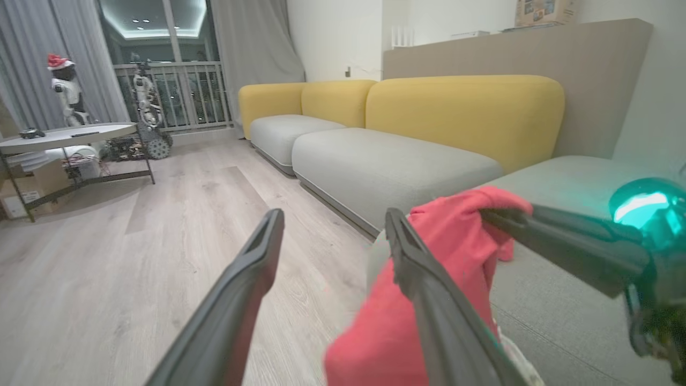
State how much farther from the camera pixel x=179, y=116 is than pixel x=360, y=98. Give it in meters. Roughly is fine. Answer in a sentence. The additional distance from the camera to pixel x=179, y=116, beyond pixel x=360, y=98, is 1.4 m.
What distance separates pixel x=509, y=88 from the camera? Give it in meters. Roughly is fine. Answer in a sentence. Relative to the camera, pixel x=509, y=88 sits at a depth of 1.1 m.
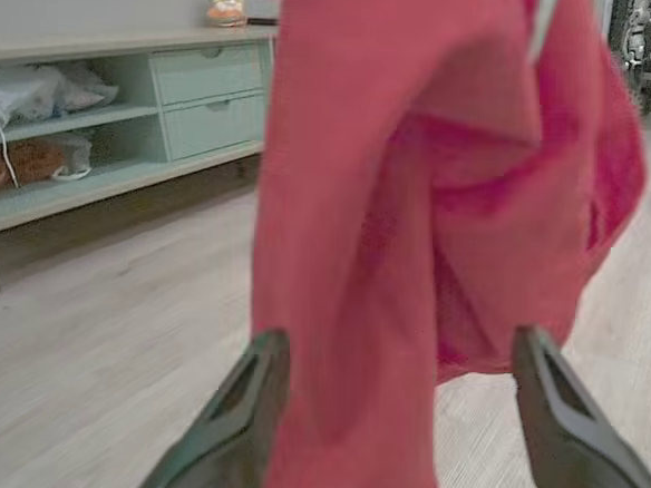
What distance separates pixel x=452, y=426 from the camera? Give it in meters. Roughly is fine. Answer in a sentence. Relative to the camera, pixel x=452, y=426 sits at a depth of 0.9 m.
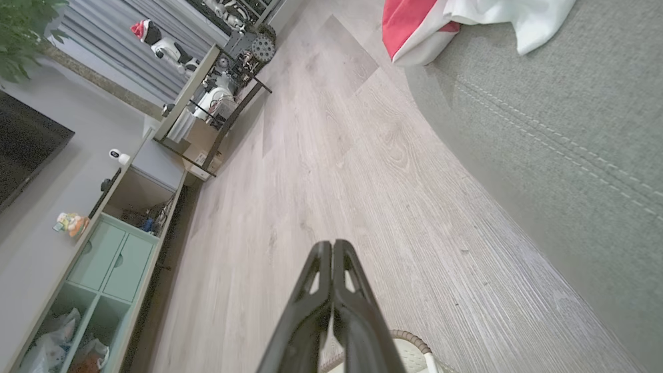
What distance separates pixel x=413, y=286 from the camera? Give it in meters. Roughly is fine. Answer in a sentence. Relative to the camera, pixel x=413, y=286 sits at a depth of 0.7 m.
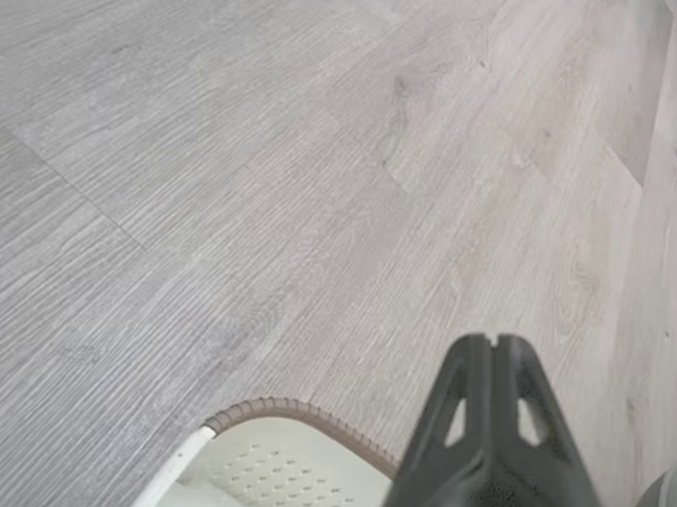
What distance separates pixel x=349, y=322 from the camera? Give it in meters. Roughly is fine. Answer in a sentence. Relative to the camera, pixel x=349, y=322 sits at a depth of 0.7 m.
